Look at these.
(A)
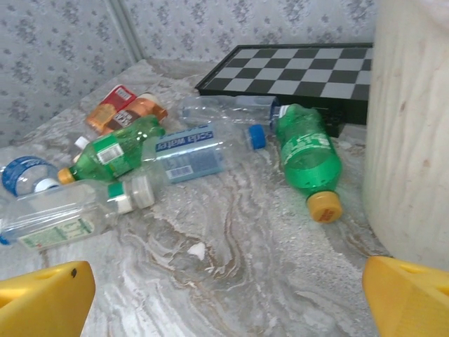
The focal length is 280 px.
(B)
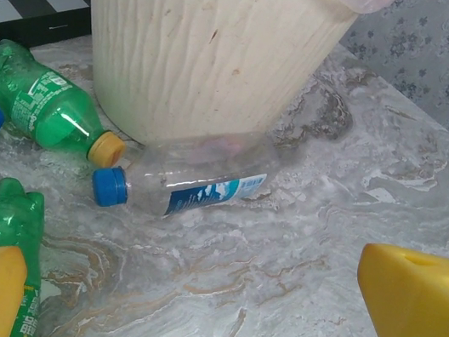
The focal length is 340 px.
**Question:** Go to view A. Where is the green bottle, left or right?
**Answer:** right

